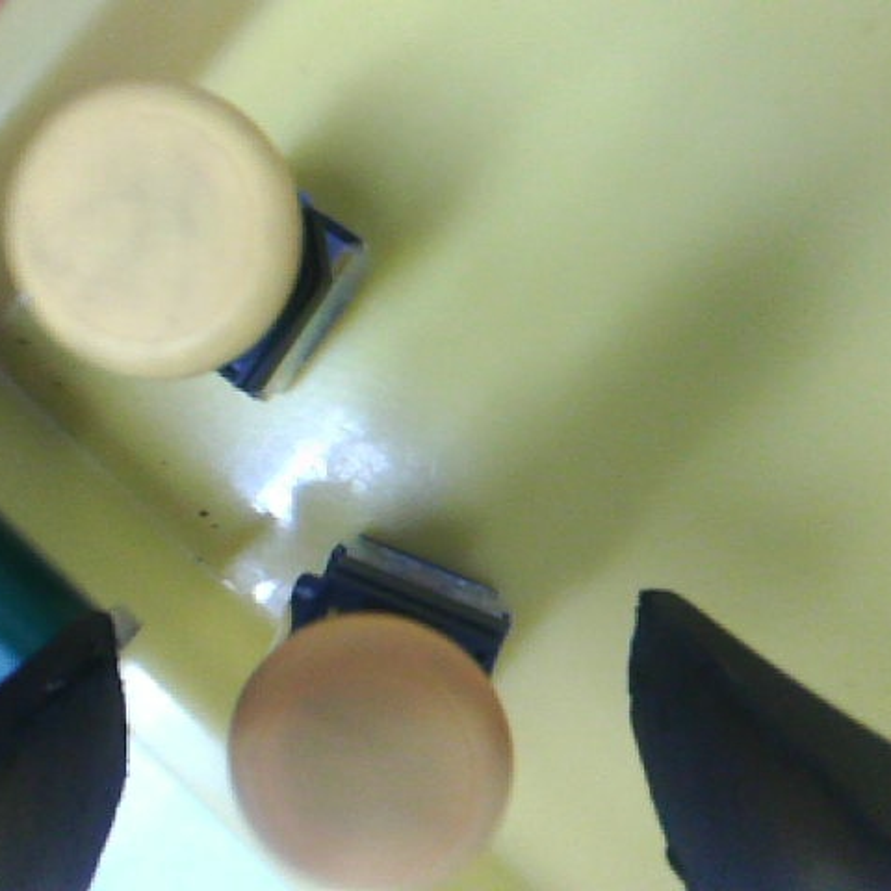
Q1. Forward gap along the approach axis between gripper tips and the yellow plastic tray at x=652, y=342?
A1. 3.3 inches.

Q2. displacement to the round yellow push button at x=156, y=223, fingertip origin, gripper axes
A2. Left by 1.2 inches / up by 2.1 inches / forward by 0.9 inches.

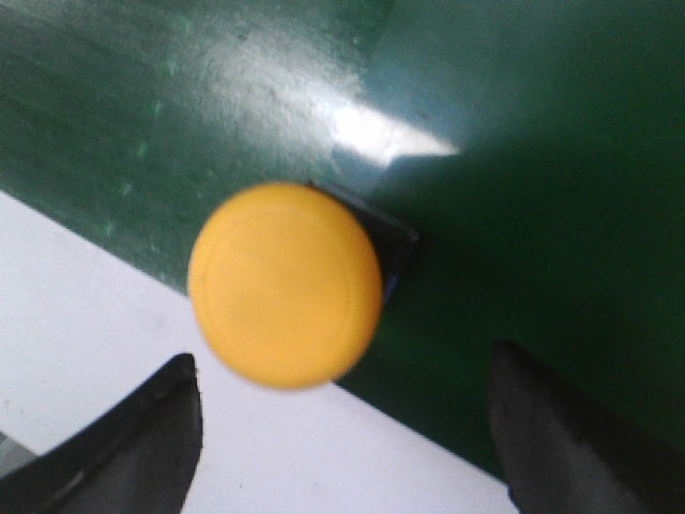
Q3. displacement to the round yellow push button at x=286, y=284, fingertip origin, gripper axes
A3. Left by 0.6 inches / up by 0.9 inches / forward by 0.1 inches.

